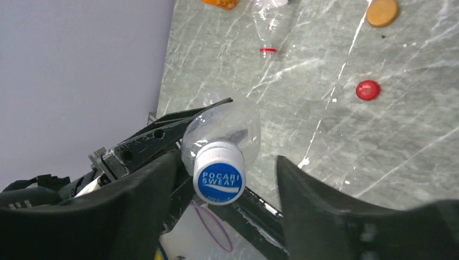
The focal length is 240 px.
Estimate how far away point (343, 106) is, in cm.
39.3
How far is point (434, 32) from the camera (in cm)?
31.0
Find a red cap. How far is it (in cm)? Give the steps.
Pixel: (367, 90)
Edge pixels: (368, 79), (368, 100)
Apparent size = 100 − 79 = 21 px
True size ≈ 3.1 cm
Distance = focal length × true size / apparent size = 240 × 3.1 / 21 = 35.4 cm
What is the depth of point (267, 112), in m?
0.494
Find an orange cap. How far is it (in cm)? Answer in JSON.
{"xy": [382, 12], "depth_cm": 33.5}
